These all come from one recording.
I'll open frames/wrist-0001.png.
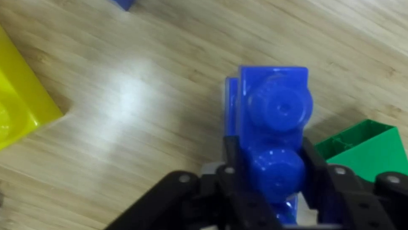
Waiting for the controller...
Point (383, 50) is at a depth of 0.22 meters.
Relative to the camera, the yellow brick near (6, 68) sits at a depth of 0.18 meters.
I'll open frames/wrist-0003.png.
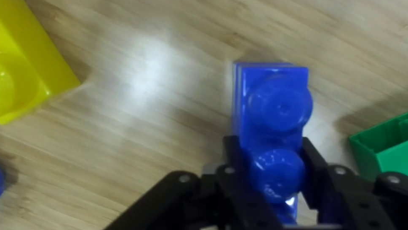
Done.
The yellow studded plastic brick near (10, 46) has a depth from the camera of 0.14 meters.
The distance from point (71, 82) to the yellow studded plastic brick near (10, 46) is 0.04 meters.
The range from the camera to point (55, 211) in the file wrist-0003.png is 0.20 meters.
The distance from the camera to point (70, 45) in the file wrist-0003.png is 0.18 meters.
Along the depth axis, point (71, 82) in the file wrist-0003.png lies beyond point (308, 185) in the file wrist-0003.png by 0.03 meters.
